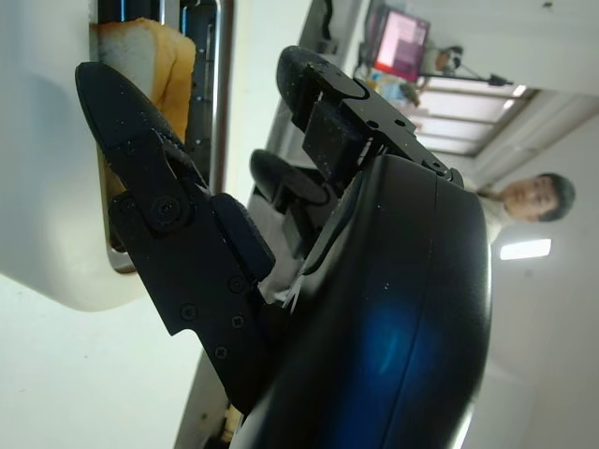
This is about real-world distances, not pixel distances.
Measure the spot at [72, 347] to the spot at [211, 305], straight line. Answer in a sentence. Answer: It's about 31.1 centimeters.
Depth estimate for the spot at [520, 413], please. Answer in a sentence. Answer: Its depth is about 244.3 centimeters.
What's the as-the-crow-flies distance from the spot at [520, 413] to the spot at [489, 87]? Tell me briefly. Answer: About 340.8 centimeters.
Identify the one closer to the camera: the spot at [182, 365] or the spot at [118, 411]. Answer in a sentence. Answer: That's the spot at [118, 411].
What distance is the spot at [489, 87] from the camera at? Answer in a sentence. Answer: The spot at [489, 87] sits about 326.2 centimeters away.
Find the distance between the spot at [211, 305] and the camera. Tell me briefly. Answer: 7.0 centimeters.
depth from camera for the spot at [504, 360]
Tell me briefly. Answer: 273.3 centimeters.
